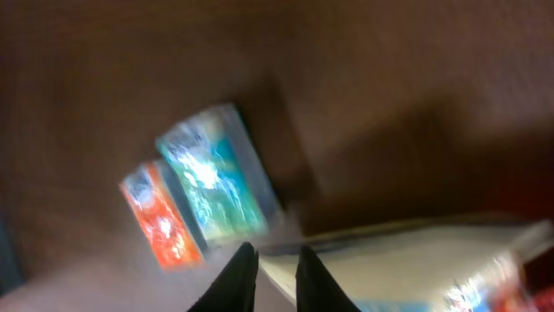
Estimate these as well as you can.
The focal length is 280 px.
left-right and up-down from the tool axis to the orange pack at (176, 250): 7.1 centimeters to the left, 7.4 centimeters down.
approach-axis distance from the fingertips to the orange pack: 8.2 centimeters.
